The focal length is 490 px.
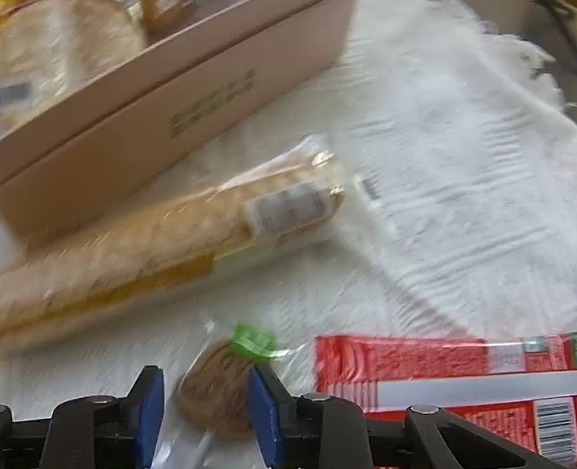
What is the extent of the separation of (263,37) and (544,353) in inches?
7.47

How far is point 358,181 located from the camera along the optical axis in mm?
238

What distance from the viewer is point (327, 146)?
246mm

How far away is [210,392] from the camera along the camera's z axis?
166 millimetres

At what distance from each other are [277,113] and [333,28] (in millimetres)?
57

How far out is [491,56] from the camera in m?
0.301

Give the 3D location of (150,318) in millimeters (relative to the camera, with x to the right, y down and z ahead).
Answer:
(-55, 34, 191)

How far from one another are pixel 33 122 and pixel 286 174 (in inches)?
3.81

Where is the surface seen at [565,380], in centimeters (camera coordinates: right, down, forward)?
(12.7, 6.2, 19.0)

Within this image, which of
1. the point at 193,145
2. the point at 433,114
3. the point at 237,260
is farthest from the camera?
the point at 433,114

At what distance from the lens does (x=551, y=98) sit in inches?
11.76

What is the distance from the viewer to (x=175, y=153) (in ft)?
0.735

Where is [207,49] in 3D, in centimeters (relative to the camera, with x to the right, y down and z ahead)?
(-3.1, -7.7, 19.3)

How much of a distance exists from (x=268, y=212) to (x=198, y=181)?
5.3 centimetres

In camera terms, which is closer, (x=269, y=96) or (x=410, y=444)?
(x=410, y=444)

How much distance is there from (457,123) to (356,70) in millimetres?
66

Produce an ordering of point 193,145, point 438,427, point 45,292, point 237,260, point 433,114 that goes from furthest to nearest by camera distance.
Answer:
1. point 433,114
2. point 193,145
3. point 237,260
4. point 45,292
5. point 438,427

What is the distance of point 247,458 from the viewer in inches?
6.71

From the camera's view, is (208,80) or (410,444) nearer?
(410,444)

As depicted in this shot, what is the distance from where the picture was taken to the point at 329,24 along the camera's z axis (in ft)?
0.801

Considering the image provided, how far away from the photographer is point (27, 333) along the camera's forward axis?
0.540 ft

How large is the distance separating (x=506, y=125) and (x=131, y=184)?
21.7 centimetres

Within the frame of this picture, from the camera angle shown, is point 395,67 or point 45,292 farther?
point 395,67
